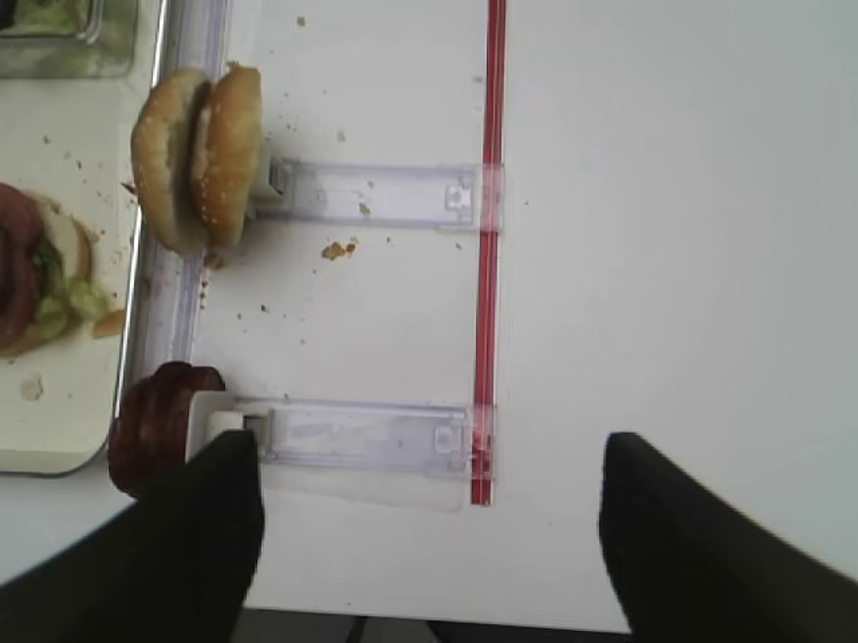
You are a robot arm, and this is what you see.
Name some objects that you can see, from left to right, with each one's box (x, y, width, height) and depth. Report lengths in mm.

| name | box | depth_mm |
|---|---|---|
| burger | [0, 184, 109, 172] | 337 |
| clear plastic container | [0, 0, 138, 78] | 354 |
| white tray | [0, 1, 160, 473] | 373 |
| burger | [131, 63, 130, 194] | 297 |
| burger bun | [131, 68, 81, 189] | 280 |
| clear plastic holder | [176, 0, 56, 78] | 385 |
| clear plastic holder | [186, 392, 306, 88] | 341 |
| burger bun | [190, 63, 71, 185] | 285 |
| clear plastic holder | [255, 159, 248, 73] | 363 |
| red strip | [471, 0, 36, 505] | 345 |

